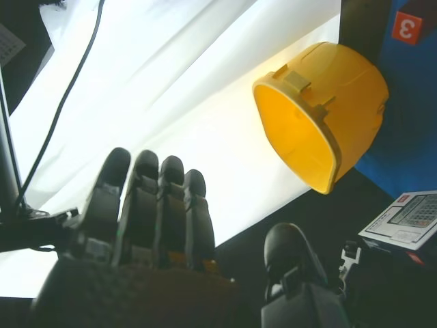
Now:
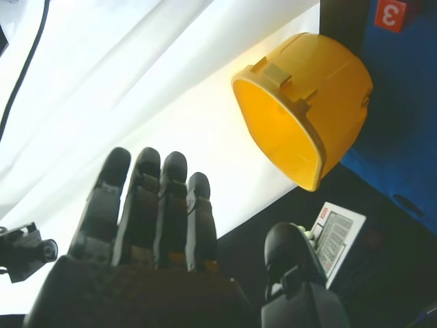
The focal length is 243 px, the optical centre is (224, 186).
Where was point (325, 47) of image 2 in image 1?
[343, 56]
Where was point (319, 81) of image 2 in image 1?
[337, 88]
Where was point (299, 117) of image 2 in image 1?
[317, 121]
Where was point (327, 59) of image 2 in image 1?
[345, 67]
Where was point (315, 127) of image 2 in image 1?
[332, 131]
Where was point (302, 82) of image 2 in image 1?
[321, 89]
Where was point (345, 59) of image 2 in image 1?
[363, 68]
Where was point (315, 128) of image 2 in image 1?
[332, 132]
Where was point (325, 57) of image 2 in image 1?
[343, 65]
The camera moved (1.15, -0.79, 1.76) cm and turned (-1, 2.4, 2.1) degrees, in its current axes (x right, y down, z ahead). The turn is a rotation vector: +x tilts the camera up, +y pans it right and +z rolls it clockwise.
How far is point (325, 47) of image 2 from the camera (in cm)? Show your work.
Match in image 1: (343, 56)
Lens distortion: too large to triangulate
Estimated depth: about 25.3 cm
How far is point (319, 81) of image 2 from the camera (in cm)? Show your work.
Match in image 1: (337, 88)
Lens distortion: too large to triangulate
Estimated depth: about 24.2 cm
